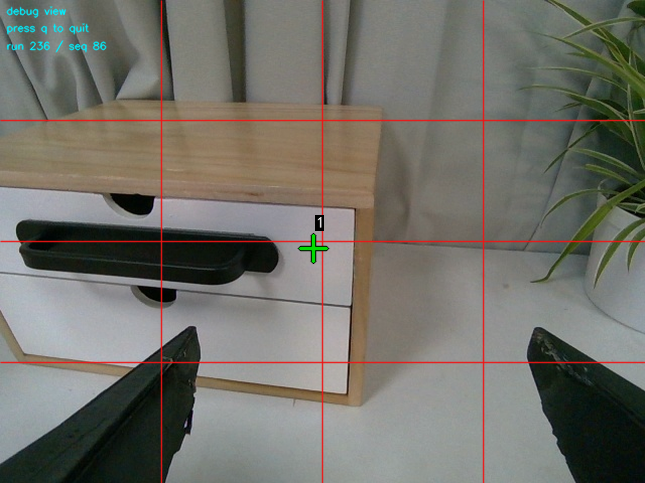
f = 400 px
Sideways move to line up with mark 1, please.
Left: 1.5 centimetres.
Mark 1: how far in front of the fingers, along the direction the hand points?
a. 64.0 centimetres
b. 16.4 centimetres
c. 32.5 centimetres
b
